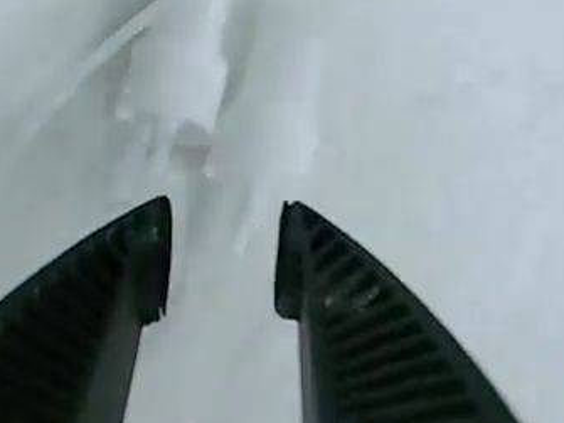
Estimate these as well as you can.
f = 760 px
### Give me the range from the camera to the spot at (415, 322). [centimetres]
10.6 cm.

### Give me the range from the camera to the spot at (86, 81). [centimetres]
18.0 cm.

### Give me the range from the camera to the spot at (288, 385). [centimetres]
18.0 cm.

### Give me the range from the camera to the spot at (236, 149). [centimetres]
18.5 cm.

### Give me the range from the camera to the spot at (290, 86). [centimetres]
18.9 cm.

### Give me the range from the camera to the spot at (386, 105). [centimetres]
19.5 cm.

